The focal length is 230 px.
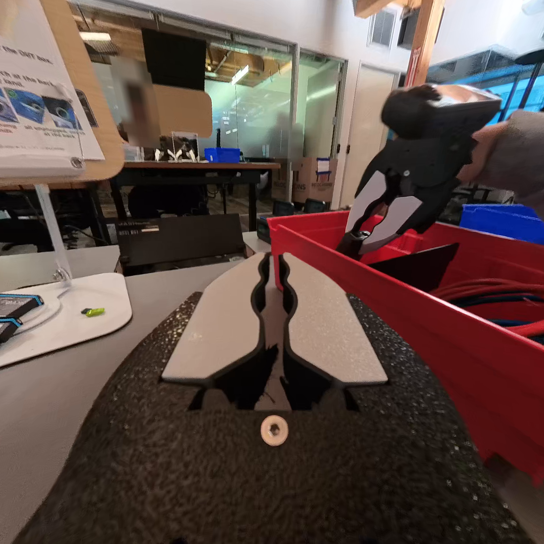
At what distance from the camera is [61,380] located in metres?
0.195

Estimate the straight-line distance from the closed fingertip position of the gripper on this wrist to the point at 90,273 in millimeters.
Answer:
379

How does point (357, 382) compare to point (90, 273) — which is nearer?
point (357, 382)

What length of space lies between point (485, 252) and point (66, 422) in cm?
43.7

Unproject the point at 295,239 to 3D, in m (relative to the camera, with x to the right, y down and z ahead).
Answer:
(0.026, -0.036, 0.255)

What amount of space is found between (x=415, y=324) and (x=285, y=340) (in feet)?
0.394

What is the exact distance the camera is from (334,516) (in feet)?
0.127

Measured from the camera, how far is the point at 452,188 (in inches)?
8.81

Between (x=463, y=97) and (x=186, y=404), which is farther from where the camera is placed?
(x=463, y=97)

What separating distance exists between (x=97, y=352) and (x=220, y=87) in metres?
4.033

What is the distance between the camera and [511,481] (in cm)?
14.0

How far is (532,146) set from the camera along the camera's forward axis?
0.218 m

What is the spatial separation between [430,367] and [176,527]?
0.167m

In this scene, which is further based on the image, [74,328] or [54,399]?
[74,328]

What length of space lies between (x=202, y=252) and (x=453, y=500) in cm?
50.6

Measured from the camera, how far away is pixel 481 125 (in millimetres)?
205

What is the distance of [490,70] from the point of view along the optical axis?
147.93 inches

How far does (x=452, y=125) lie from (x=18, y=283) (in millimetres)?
559

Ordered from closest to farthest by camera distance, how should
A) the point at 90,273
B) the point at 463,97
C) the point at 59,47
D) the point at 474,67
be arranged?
the point at 463,97, the point at 59,47, the point at 90,273, the point at 474,67

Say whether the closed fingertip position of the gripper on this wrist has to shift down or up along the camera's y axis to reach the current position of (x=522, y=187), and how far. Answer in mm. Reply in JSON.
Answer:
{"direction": "up", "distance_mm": 79}

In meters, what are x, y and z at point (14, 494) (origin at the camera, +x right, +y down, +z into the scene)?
(-0.145, 0.126, 0.129)

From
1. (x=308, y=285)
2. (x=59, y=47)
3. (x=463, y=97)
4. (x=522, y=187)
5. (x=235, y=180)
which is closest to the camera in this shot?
(x=308, y=285)

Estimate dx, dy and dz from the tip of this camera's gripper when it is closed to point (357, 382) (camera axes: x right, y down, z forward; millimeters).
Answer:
(23, 40, -81)

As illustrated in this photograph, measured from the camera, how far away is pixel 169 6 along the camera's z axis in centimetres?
262.8

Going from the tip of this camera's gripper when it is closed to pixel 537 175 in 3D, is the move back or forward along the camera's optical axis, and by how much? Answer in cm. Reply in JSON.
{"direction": "forward", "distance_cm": 8.1}

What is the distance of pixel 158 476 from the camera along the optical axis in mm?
43

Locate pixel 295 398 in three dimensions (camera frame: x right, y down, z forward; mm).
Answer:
(19, 103, 186)
